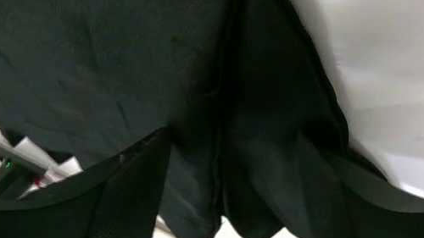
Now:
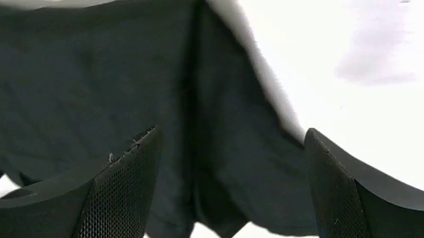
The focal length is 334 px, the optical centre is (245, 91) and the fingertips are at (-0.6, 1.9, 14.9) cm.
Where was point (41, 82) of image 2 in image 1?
[35, 53]
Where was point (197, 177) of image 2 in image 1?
[226, 179]
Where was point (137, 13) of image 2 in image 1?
out of view
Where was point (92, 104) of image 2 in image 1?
[95, 86]
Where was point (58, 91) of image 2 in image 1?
[55, 65]
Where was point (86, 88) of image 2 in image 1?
[87, 68]
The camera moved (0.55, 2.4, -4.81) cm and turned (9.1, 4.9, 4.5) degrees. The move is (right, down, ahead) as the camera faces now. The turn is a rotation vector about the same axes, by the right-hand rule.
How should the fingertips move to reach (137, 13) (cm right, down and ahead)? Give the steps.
Same point in image 1: out of view, so can't triangulate
Depth by eye ≈ 15.1 cm
Right of the camera = (x - centre x) × depth / focal length = (137 - 245) × 15.1 / 334 = -4.9 cm
Down from the camera = (y - centre y) × depth / focal length = (13 - 91) × 15.1 / 334 = -3.5 cm
From the fingertips = (right, down, depth) - fingertips = (-4.9, -3.5, 15.1) - (-0.6, 1.9, 14.9) = (-4.3, -5.4, 0.2) cm
Between the fingers? no
